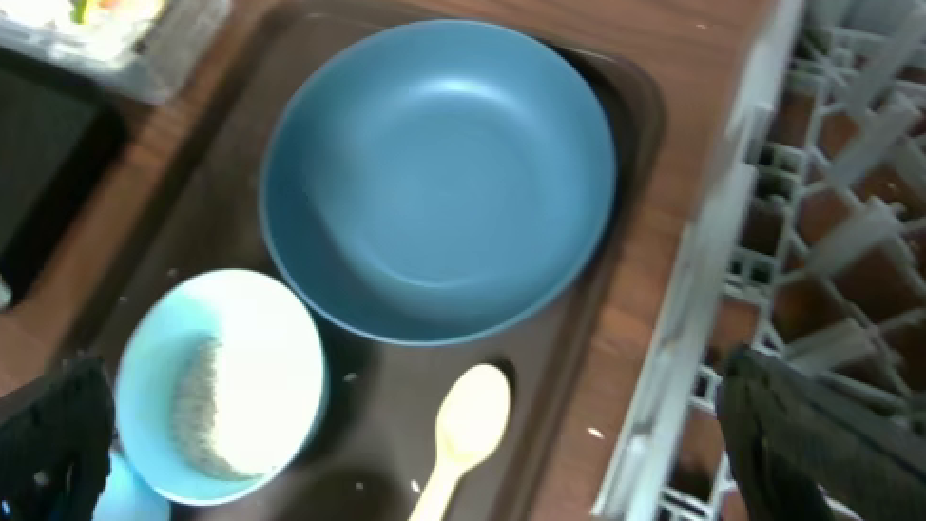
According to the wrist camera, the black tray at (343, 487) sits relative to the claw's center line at 0.218 m down.
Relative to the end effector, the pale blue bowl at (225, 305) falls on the left.
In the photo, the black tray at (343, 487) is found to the left of the gripper.
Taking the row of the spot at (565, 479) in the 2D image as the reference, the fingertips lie above it.
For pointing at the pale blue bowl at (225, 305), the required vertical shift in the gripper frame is down.
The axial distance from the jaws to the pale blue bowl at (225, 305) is 0.226 m.
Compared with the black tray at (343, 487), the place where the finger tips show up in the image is higher.
